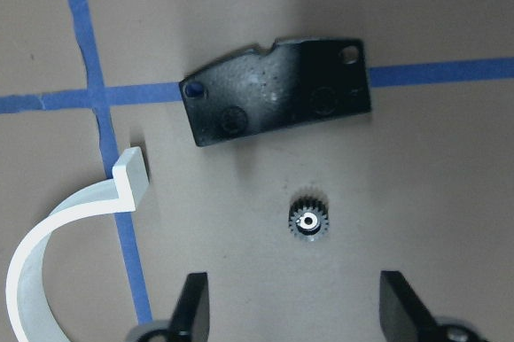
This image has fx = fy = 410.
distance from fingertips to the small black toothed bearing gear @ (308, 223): 0.06 meters.
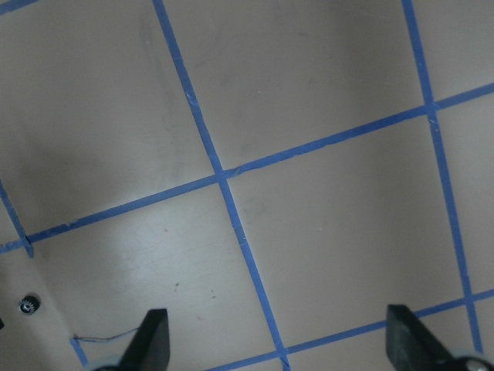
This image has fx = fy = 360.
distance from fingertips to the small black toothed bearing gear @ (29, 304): 0.41 meters.
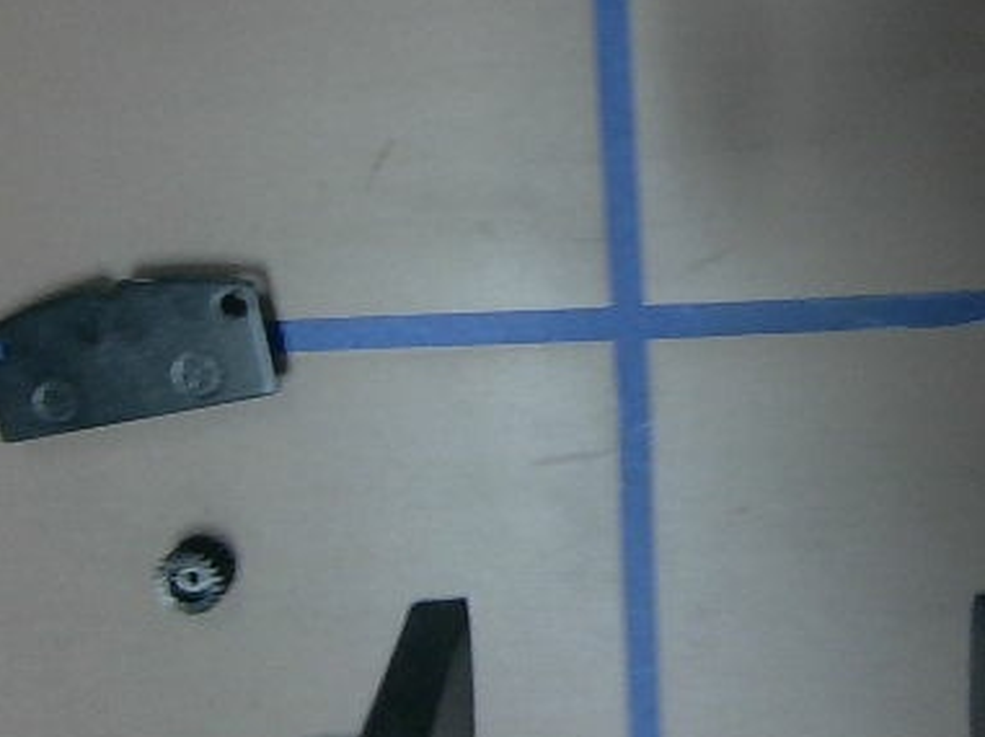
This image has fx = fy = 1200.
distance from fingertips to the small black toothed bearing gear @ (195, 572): 0.26 meters.
